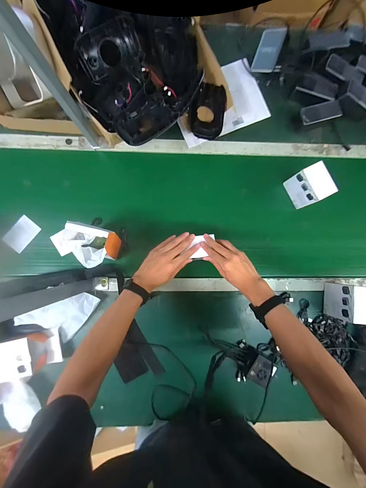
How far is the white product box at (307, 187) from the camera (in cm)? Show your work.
Edge pixels: (289, 197), (331, 175)
Physical size ≈ 14.4 cm
Size in pixels = sqrt((331 - 289)^2 + (197 - 175)^2) = 47 px
Focal length ≈ 220 px
Distance from the camera = focal length * physical size / size in pixels = 220 * 14.4 / 47 = 67.4 cm
